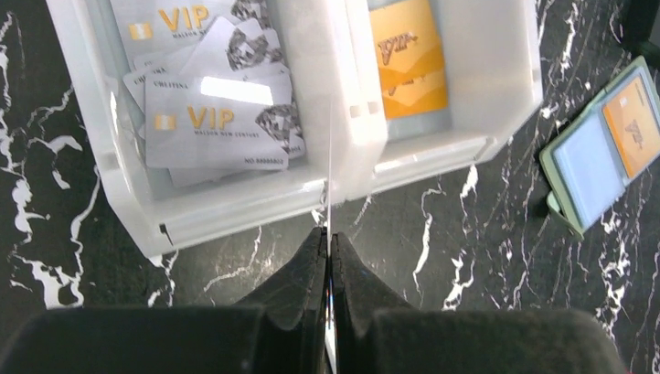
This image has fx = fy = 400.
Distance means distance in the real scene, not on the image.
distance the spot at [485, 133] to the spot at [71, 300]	28.4 centimetres
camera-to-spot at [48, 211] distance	22.2 centimetres
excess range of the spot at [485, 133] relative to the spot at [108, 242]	4.0 centimetres
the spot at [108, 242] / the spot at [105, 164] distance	9.5 centimetres
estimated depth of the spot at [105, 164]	16.0 centimetres
